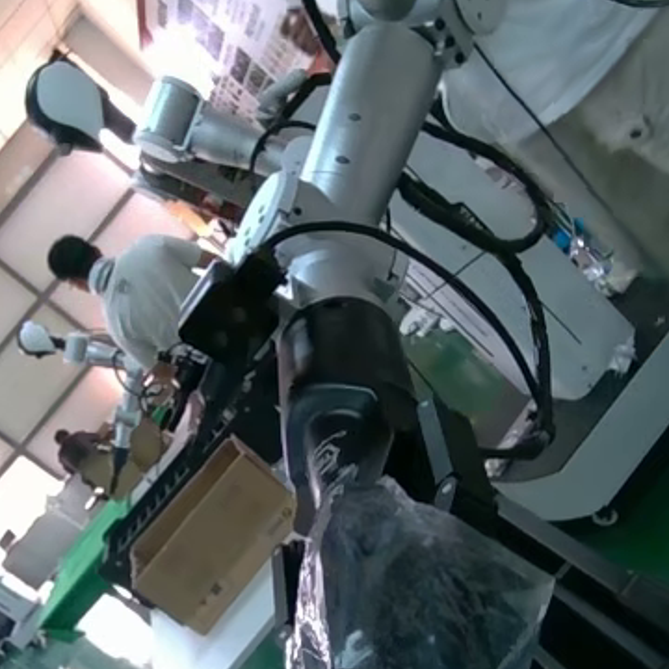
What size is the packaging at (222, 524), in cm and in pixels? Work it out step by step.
Real span ≈ 31.6 cm
Endpoints: (156, 606), (270, 468)
Span in pixels = √((270 - 156)² + (606 - 468)²) = 179 px
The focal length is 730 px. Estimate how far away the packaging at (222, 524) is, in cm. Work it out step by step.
Depth = focal length × real span / span in pixels = 730 × 31.6 / 179 = 128.9 cm
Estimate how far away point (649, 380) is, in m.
1.582
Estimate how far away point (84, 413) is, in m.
6.573
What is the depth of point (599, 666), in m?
0.428
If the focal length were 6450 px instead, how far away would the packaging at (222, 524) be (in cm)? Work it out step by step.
Depth = focal length × real span / span in pixels = 6450 × 31.6 / 179 = 1138.7 cm
